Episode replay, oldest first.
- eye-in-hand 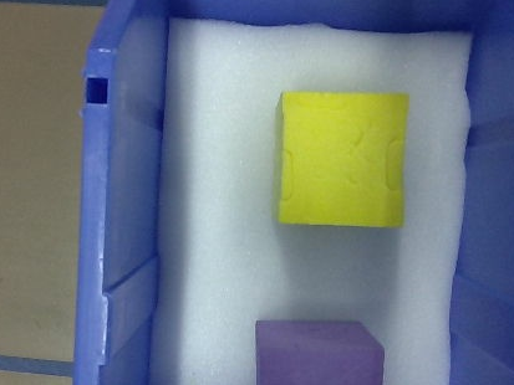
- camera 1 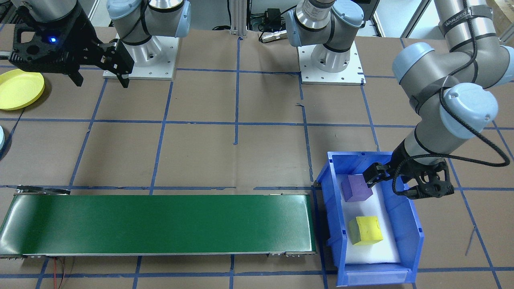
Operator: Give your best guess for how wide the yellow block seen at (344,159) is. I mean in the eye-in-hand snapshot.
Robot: approx. 5.8 centimeters
